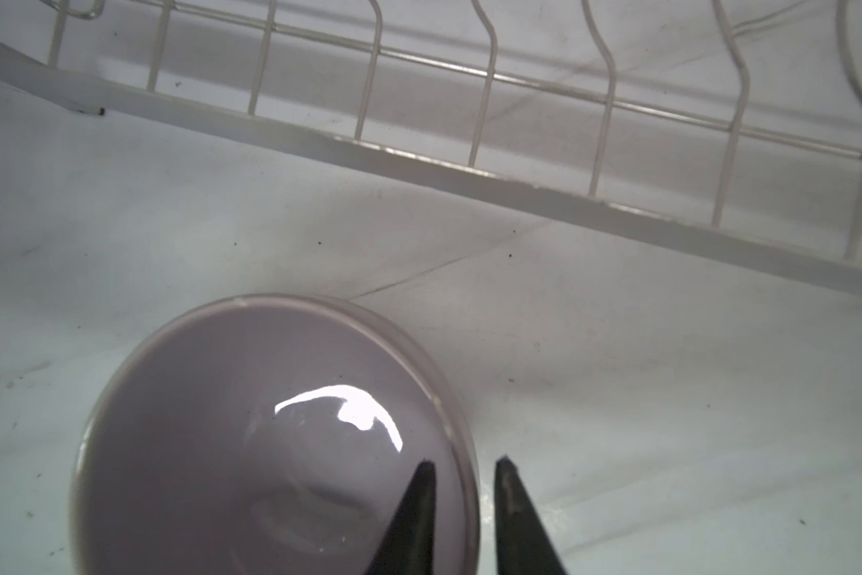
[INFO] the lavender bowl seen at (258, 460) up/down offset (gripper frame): down: 1.3 inches
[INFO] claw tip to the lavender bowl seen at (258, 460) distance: 3.6 inches
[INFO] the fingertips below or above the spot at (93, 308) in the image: below
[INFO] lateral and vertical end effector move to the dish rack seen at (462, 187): right: 0.1 inches, up: 2.1 inches
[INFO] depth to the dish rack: 6.0 inches
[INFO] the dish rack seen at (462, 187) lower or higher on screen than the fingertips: higher
